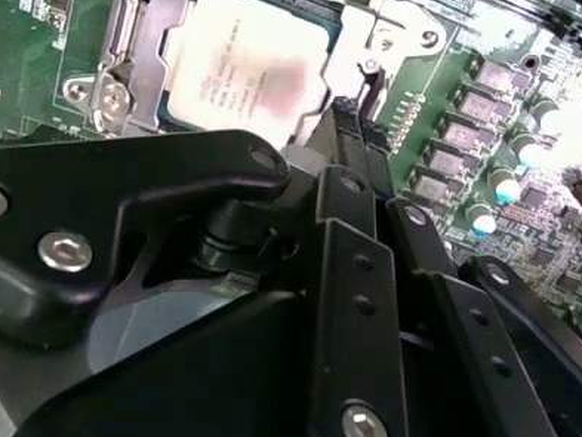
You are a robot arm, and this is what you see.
The distance from the camera to the spot at pixel (252,353) is 77 mm.
The range from the camera to the spot at pixel (101,248) is 75 mm.
The distance between the lens and the cpu at (246,68) is 169 mm.
Comparing the spot at pixel (196,359) with the spot at pixel (261,88), the object at greater depth is the spot at pixel (261,88).
The spot at pixel (541,24) has a depth from the camera of 163 mm.
